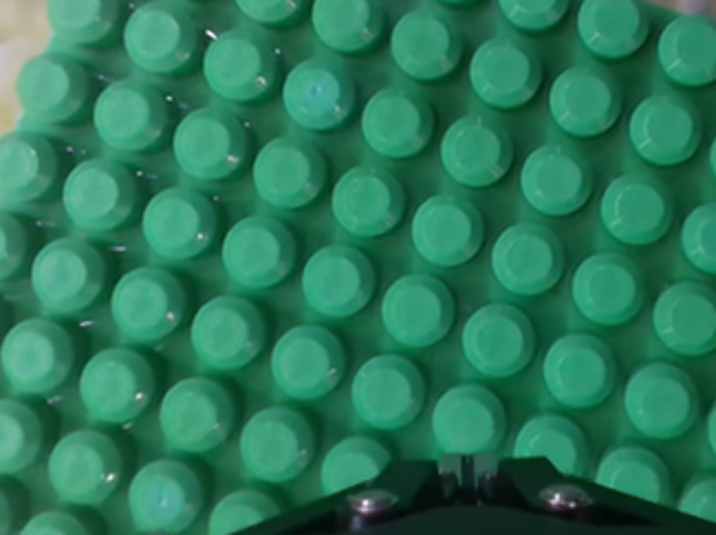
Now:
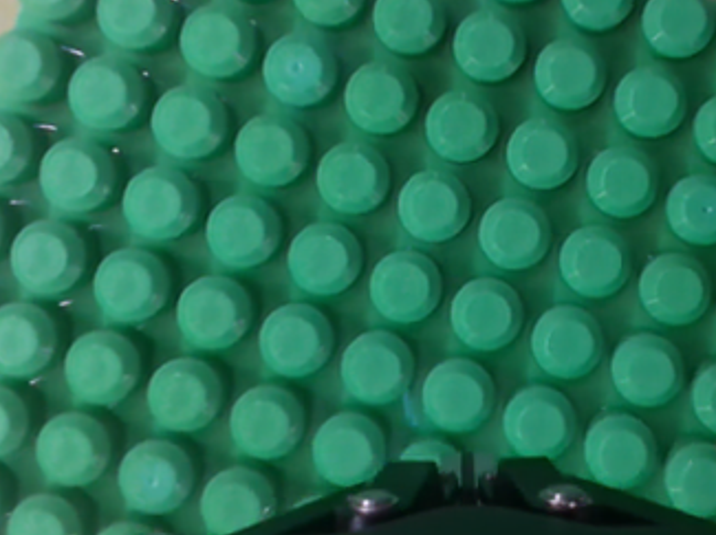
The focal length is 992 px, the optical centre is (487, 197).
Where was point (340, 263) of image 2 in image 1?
[353, 285]
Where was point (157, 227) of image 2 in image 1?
[175, 247]
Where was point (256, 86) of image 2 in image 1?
[277, 110]
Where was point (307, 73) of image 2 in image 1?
[325, 97]
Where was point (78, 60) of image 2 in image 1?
[105, 84]
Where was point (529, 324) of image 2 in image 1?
[541, 351]
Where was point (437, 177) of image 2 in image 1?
[451, 201]
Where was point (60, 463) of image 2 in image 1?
[72, 480]
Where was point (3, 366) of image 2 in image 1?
[20, 382]
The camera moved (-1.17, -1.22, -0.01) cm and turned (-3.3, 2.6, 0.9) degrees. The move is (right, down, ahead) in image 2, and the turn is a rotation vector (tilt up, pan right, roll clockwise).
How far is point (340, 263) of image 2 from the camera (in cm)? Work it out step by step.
In image 1: (353, 285)
Lens distortion: small
With the camera's turn undone = (353, 285) rotated by (3.3, -2.6, -0.9) degrees = (308, 231)
Shift in x = 308 - 340 = -32 px
Pixels from centre = 308 - 487 = -179 px
Depth = (focal length * move right - pixels from centre * move ahead) / shift = (992 * (-1.17) - (-179) * (-0.01)) / (-32) = (-1160.64 - 1.79) / (-32) = -1162.43 / (-32) = 36.3 cm
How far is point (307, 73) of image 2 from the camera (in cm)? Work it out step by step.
In image 1: (325, 97)
Lens distortion: small
With the camera's turn undone = (325, 97) rotated by (3.3, -2.6, -0.9) degrees = (275, 41)
Shift in x = 275 - 307 = -32 px
Pixels from centre = 275 - 487 = -212 px
Depth = (focal length * move right - pixels from centre * move ahead) / shift = (992 * (-1.17) - (-212) * (-0.01)) / (-32) = (-1160.64 - 2.12) / (-32) = -1162.76 / (-32) = 36.3 cm
